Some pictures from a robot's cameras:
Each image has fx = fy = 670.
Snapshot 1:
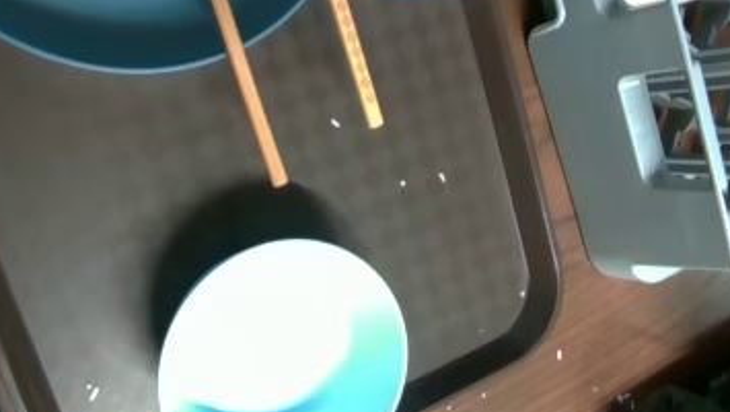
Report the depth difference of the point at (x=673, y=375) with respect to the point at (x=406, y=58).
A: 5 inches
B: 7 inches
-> A: 5 inches
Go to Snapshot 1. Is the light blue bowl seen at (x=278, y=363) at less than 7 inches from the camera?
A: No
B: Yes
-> A: No
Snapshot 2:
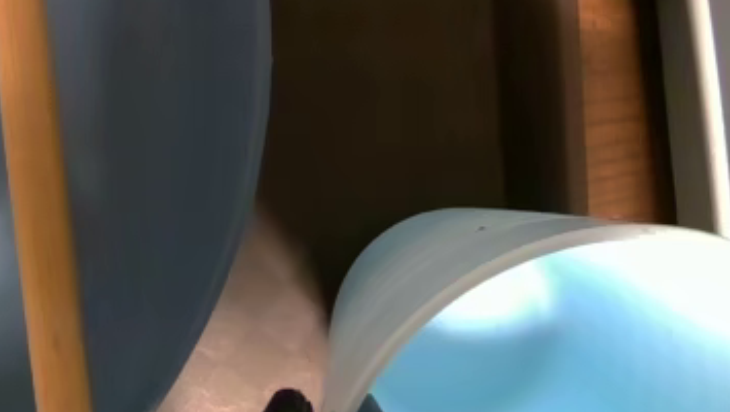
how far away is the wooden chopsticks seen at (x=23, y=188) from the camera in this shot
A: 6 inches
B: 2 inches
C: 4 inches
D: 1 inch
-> C: 4 inches
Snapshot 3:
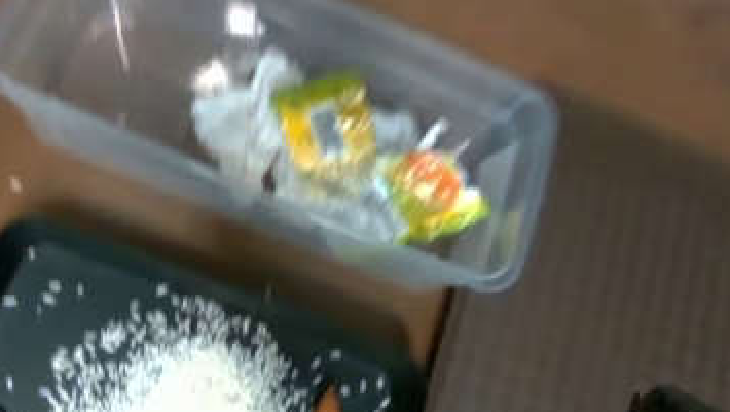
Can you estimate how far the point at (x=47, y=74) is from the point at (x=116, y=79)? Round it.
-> 2 inches
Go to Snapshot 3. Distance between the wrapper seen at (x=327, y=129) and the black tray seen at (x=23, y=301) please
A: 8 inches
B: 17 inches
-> A: 8 inches
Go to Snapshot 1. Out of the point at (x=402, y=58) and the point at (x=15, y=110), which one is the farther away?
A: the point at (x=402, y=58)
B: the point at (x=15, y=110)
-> A: the point at (x=402, y=58)
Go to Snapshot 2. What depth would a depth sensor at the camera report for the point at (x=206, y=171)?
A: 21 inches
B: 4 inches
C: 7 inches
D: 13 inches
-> B: 4 inches
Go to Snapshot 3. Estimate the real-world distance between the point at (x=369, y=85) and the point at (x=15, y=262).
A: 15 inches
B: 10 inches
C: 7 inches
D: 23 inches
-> B: 10 inches
